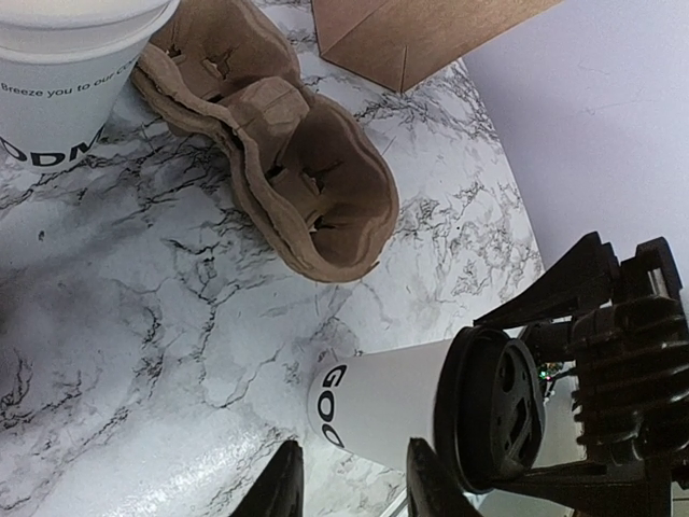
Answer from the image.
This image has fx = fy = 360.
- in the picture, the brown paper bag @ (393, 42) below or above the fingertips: above
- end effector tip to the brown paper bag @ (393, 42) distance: 32.7 cm
